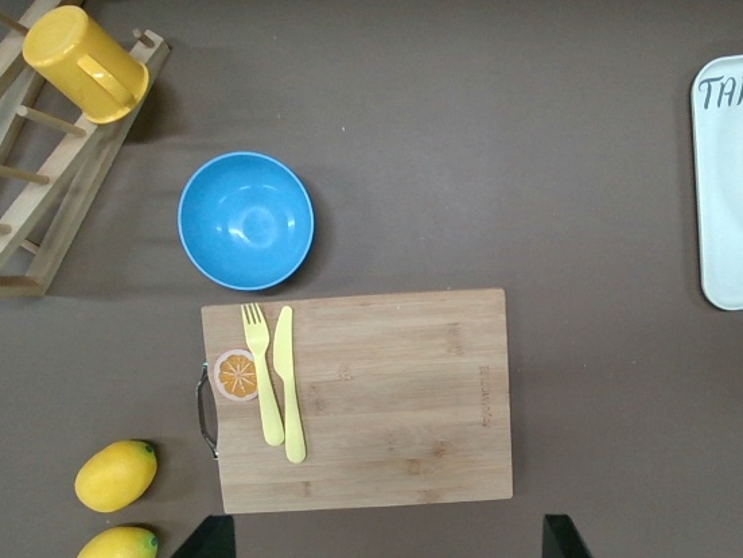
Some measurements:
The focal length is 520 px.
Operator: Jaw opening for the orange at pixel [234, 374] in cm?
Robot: 4.6
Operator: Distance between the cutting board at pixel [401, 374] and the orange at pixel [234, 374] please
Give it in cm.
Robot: 18.2
